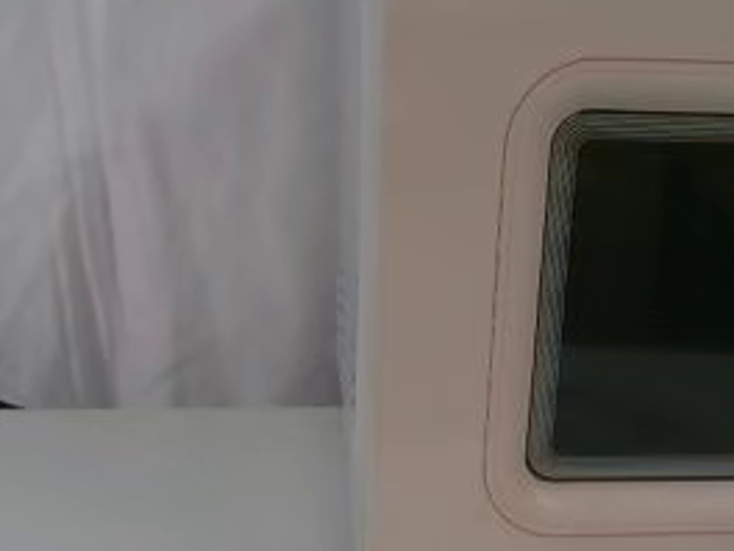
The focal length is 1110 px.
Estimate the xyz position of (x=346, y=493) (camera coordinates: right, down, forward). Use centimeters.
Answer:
(-1.0, 10.4, 51.7)

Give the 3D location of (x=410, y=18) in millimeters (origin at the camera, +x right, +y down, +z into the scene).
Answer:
(12, -71, 319)

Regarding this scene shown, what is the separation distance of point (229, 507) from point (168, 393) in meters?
0.191

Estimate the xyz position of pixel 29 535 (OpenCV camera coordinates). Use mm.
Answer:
(-147, 113, 477)

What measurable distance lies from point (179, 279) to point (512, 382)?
0.350 metres

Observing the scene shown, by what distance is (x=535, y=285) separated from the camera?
0.347 metres

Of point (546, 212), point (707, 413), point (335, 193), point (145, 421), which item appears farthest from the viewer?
point (335, 193)

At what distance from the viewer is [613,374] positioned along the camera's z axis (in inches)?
14.26

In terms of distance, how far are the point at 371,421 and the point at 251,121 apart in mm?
327

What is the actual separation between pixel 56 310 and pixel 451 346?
379 millimetres

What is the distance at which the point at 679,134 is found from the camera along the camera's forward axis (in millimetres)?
339

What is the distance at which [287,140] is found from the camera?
650mm

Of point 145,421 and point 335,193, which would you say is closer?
point 145,421

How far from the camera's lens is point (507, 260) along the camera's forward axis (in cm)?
34.3

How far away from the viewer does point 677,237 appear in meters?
0.350

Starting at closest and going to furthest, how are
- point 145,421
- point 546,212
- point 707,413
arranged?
point 546,212
point 707,413
point 145,421

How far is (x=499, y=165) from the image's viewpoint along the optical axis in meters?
0.333

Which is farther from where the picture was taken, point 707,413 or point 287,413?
point 287,413

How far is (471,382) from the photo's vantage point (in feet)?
1.157

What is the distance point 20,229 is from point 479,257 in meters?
0.387

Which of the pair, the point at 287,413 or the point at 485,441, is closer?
the point at 485,441

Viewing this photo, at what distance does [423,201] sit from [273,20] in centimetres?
32.8

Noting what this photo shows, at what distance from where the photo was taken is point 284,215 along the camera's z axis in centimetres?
66.1
